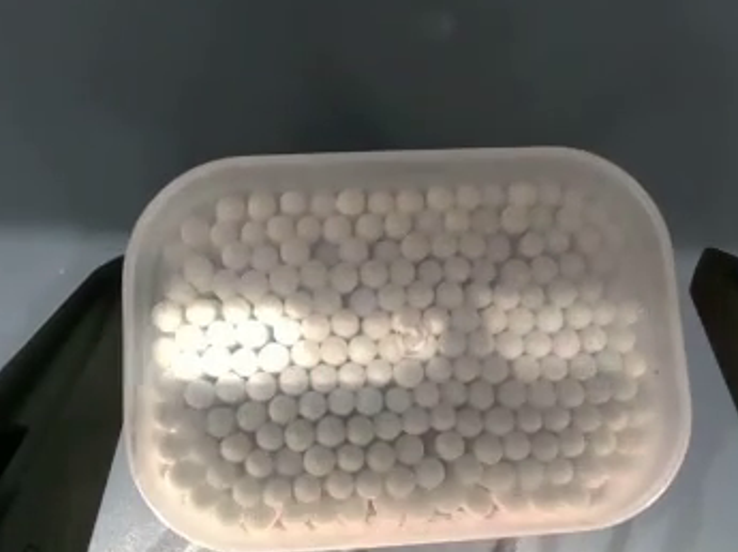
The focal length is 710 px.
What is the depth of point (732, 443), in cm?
19.3
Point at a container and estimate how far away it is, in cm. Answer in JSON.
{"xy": [407, 384], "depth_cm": 10.7}
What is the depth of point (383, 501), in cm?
10.9
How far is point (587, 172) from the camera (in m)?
0.112
